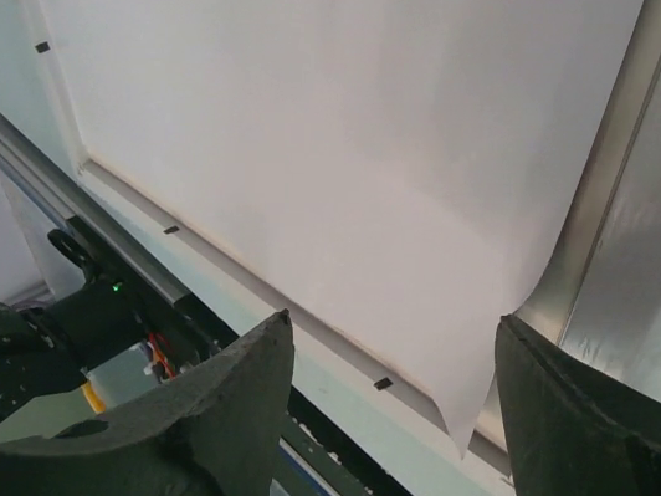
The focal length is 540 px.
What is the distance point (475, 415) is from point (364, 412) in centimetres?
11.2

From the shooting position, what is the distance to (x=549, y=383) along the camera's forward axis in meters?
0.091

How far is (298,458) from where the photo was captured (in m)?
0.401

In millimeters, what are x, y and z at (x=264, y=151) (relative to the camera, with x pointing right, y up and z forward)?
(-25, 38, 219)

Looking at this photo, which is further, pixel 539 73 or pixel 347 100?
pixel 347 100

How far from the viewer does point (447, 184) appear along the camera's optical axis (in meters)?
0.158

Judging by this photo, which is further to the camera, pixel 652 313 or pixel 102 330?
pixel 102 330

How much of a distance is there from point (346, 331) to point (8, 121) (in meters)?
0.497

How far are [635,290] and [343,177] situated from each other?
102mm

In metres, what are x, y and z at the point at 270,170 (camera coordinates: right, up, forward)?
(-0.023, 0.031, 0.221)

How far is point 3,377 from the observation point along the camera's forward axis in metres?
0.395

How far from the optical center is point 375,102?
165 millimetres

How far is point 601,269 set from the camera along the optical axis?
13.1 centimetres

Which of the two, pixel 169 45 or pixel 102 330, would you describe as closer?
pixel 169 45

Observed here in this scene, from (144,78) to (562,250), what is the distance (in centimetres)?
20.8

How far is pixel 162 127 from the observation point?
0.272 metres

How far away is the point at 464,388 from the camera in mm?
188

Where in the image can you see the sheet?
[364,151]
